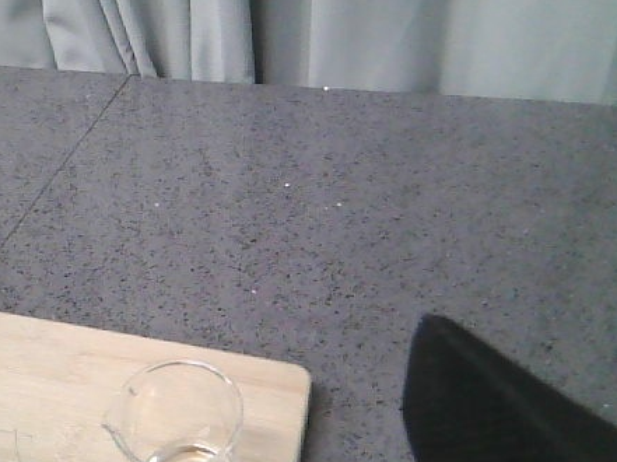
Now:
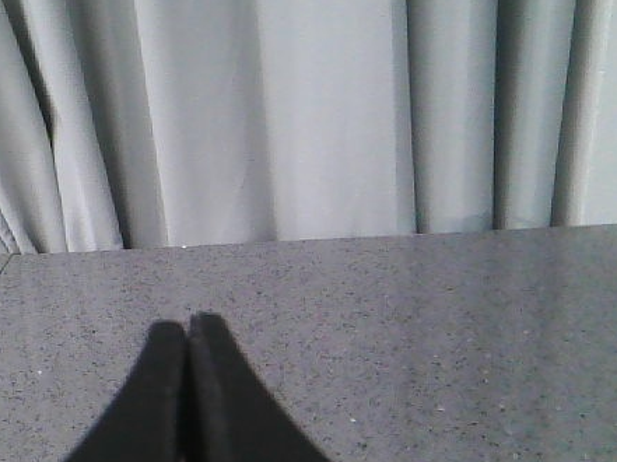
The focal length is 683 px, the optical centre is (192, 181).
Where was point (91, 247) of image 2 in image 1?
[219, 77]
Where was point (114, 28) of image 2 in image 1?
out of view
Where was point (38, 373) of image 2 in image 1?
[155, 205]
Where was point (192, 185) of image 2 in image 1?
[350, 14]
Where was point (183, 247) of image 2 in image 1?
[326, 89]
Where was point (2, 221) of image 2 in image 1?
[123, 36]
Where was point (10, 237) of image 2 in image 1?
[130, 55]
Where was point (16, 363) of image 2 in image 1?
[131, 191]
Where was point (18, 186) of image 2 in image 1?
out of view
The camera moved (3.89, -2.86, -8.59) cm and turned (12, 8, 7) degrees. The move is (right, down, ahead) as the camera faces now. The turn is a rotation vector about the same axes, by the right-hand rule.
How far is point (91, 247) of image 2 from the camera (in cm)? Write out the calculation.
In image 1: (219, 77)
Lens distortion: small
Without the rotation = (219, 77) rotated by (-12, -8, -7) degrees = (119, 224)
Parallax in x = 119 - 91 = 28 px
Pixels from centre = 119 - 192 = -73 px
Depth = (focal length × move right - pixels from centre × move ahead) / parallax = (683 × 3.89 - (-73) × (-8.59)) / 28 = (2656.87 - 627.07) / 28 = 2029.8 / 28 = 72.5 cm
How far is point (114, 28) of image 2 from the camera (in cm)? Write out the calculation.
In image 1: out of view, so can't triangulate
Depth by eye ≈ 64.2 cm
